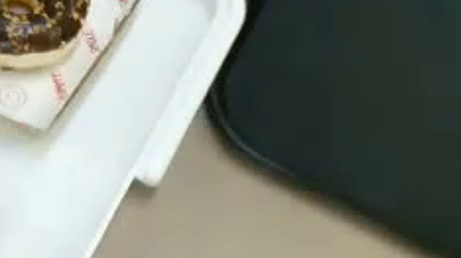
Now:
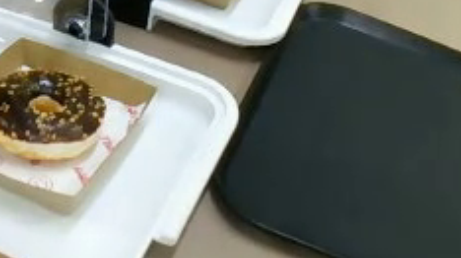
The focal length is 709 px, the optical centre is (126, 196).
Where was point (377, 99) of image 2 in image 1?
out of view
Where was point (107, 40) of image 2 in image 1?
out of view
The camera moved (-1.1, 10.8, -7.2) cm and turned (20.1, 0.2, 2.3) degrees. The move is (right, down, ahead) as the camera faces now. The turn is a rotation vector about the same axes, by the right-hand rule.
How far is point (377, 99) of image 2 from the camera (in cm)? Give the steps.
Same point in image 1: out of view, so can't triangulate
Estimated depth ≈ 64.5 cm
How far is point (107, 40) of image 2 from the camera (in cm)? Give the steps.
Same point in image 1: out of view, so can't triangulate
Estimated depth ≈ 60.1 cm
